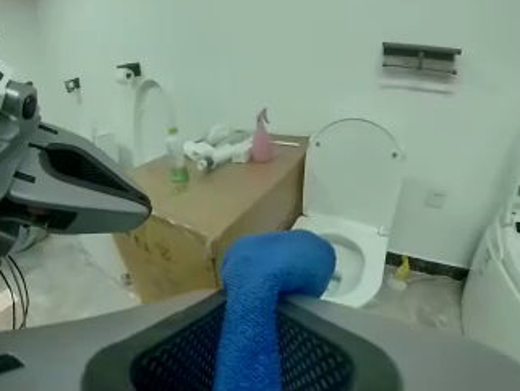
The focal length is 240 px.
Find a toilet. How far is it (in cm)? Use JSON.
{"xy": [355, 161], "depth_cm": 87.0}
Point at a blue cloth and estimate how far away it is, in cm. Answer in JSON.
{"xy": [264, 266], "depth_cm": 9.9}
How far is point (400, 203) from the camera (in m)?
1.087
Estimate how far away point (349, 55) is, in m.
0.981
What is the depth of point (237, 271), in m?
0.101
